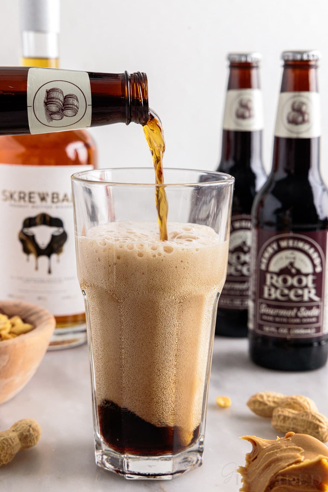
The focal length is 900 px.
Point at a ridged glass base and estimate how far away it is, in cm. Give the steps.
Location: (149, 463)
Edge pixels: (96, 462), (201, 462)
Span in the image = 201 - 96 = 105 px
Actual span ≈ 6.0 cm
Depth = focal length × actual span / span in the image = 900 × 6.0 / 105 = 51.4 cm
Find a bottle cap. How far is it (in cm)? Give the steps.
Location: (301, 55)
Edge pixels: (281, 56), (320, 55)
Span in the image = √((320 - 281)² + (56 - 55)²) = 39 px
Actual span ≈ 2.8 cm
Depth = focal length × actual span / span in the image = 900 × 2.8 / 39 = 64.6 cm
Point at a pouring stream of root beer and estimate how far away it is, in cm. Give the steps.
Location: (158, 164)
Edge pixels: (151, 109), (164, 240)
Span in the image = √((164 - 151)² + (240 - 109)²) = 132 px
Actual span ≈ 7.8 cm
Depth = focal length × actual span / span in the image = 900 × 7.8 / 132 = 53.2 cm
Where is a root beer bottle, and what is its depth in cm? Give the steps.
Location: (245, 185)
Edge pixels: (233, 334), (247, 53)
Span in the image = √((247 - 233)² + (334 - 53)²) = 281 px
Actual span ≈ 22.4 cm
Depth = focal length × actual span / span in the image = 900 × 22.4 / 281 = 71.7 cm
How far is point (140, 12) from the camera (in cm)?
79.5
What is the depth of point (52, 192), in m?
0.680
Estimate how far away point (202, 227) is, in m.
0.512
